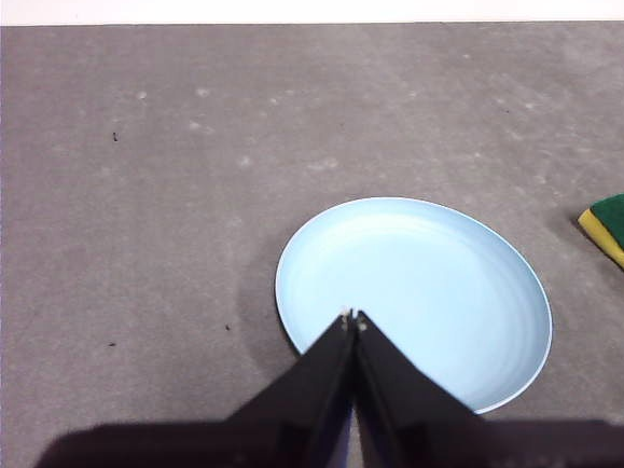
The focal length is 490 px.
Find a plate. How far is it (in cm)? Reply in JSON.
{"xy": [451, 292], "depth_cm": 38.8}
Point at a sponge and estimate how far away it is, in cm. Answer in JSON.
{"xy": [623, 224], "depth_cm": 44.0}
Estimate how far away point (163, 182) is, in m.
0.45
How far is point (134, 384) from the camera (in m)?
0.31
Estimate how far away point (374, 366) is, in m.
0.10
